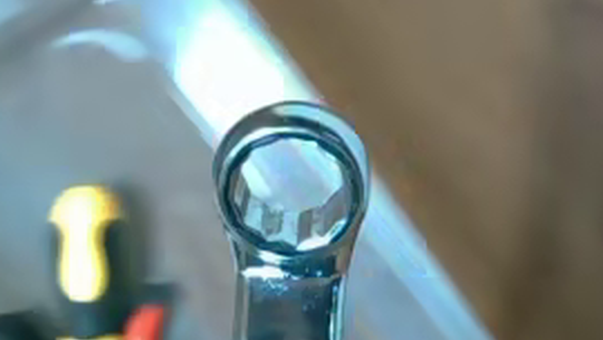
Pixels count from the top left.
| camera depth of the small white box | No small white box visible. |
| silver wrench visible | Y. |
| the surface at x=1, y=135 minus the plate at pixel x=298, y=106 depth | No plate visible. |
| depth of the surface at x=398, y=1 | 372 mm. |
